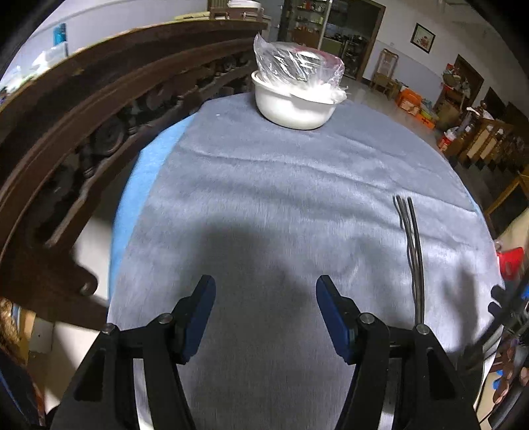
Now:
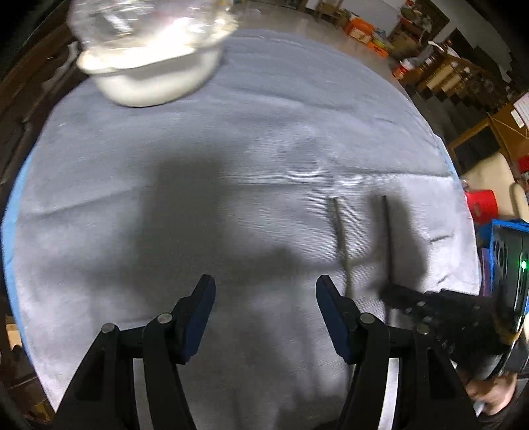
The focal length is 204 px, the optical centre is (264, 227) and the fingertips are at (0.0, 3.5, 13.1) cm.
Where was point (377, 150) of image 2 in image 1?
[419, 183]
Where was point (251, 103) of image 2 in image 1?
[348, 142]
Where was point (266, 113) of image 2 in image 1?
[357, 149]
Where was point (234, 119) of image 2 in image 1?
[341, 148]
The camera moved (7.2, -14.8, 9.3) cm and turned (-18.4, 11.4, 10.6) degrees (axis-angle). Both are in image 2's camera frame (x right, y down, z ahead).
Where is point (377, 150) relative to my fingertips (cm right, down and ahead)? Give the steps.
In image 1: (419, 183)
Lens distortion: too large to triangulate
Depth by eye ~ 23.9 cm
Right of the camera ~ 16.0 cm
Down from the camera ~ -10.8 cm
Offset = (right, down, depth) - fingertips = (16.0, -10.8, 23.9) - (0.0, 3.5, 13.1) = (16.0, -14.3, 10.8) cm
Between the fingers? no
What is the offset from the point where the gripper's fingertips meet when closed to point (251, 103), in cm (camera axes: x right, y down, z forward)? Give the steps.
In image 1: (348, 142)
Lens distortion: too large to triangulate
Depth by eye ~ 20.5 cm
Right of the camera ~ -1.5 cm
Down from the camera ~ -14.4 cm
Offset = (right, down, depth) - fingertips = (-1.5, -14.4, 20.5) - (0.0, 3.5, 13.1) = (-1.5, -17.9, 7.4) cm
Between the fingers? no
